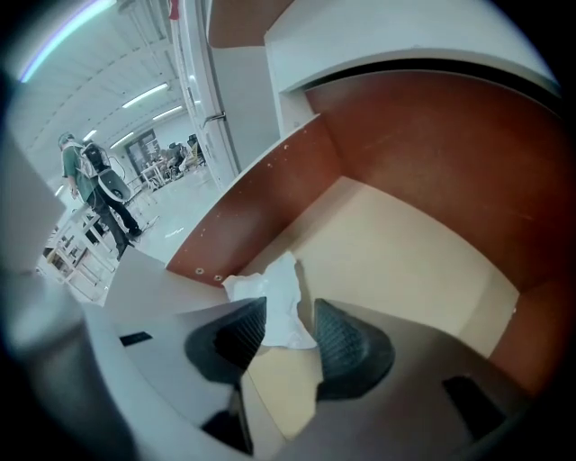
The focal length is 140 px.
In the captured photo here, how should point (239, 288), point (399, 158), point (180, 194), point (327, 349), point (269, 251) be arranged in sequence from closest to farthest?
point (327, 349) < point (399, 158) < point (239, 288) < point (269, 251) < point (180, 194)

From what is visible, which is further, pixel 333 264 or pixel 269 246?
pixel 269 246

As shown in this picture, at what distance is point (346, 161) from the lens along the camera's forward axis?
6.51 inches

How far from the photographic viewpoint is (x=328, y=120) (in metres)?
0.13

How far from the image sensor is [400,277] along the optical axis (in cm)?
10.2

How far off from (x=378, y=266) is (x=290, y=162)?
5.71 inches

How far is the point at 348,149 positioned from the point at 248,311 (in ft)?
0.65

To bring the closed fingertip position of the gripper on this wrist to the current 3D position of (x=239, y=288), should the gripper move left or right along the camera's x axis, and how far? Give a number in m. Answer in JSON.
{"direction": "left", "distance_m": 0.057}

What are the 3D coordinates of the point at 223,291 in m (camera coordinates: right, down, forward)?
(-0.108, 0.094, 0.194)

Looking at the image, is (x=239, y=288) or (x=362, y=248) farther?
(x=239, y=288)

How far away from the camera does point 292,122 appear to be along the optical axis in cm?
13.1

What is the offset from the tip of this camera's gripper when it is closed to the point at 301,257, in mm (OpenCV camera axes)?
(19, -23, 56)

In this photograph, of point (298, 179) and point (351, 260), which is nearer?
point (351, 260)

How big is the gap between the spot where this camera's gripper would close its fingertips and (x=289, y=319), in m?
0.04

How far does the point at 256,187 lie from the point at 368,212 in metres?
0.13

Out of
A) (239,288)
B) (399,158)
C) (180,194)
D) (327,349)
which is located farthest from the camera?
(180,194)

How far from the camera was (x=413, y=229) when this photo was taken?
0.12 m

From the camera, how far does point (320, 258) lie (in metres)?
0.15

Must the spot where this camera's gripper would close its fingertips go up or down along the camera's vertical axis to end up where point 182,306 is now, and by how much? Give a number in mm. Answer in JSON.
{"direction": "down", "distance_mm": 35}

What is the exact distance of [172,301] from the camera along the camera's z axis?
4.61 inches

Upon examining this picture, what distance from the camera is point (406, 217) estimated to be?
12.4 centimetres

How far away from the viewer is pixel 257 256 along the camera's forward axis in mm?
198

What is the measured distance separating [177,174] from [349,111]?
5.01 metres

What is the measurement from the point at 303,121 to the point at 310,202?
10.6 cm

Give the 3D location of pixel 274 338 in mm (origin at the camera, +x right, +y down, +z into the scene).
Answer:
(-19, 116, 125)

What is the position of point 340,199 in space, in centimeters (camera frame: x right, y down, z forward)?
(6.7, -4.5, 17.6)

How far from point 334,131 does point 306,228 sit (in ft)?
0.42
